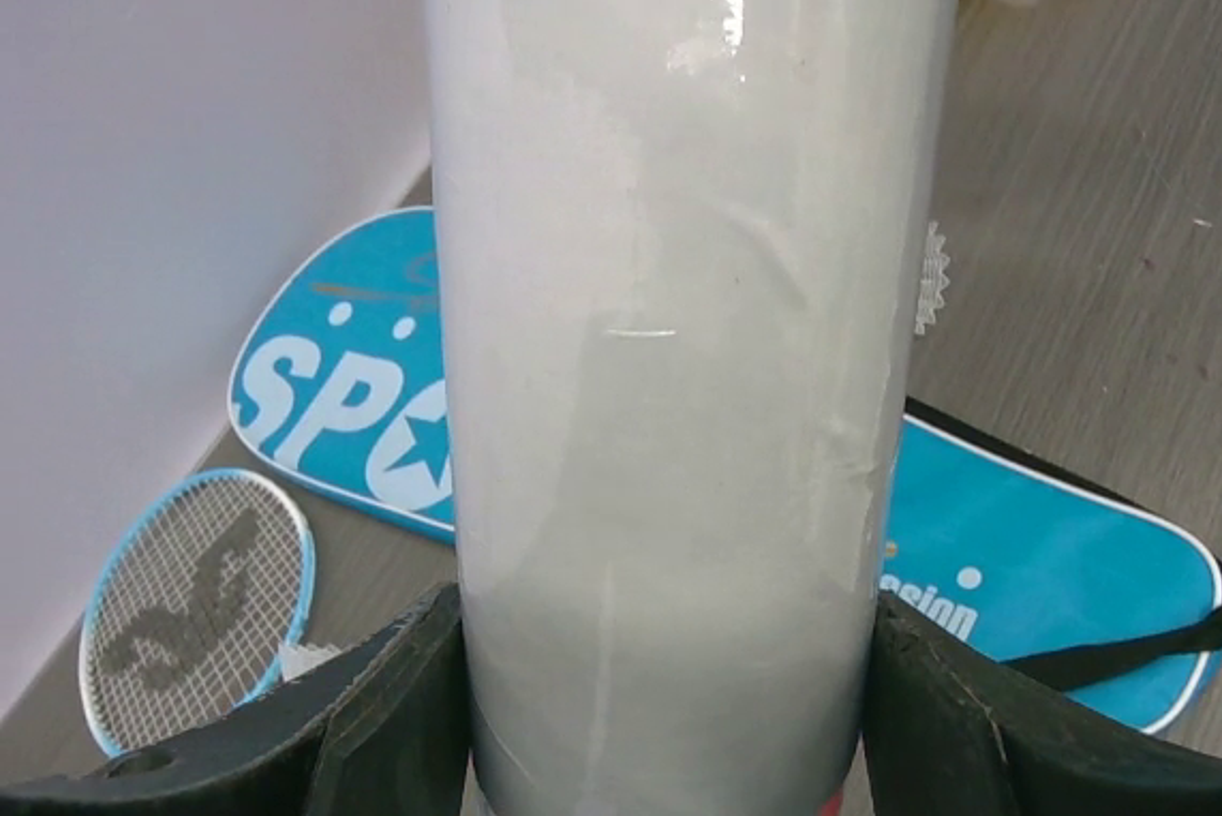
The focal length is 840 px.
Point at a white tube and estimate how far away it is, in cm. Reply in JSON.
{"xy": [681, 170], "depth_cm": 8.4}
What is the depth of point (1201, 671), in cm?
32.1
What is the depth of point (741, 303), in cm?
8.9
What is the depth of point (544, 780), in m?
0.111
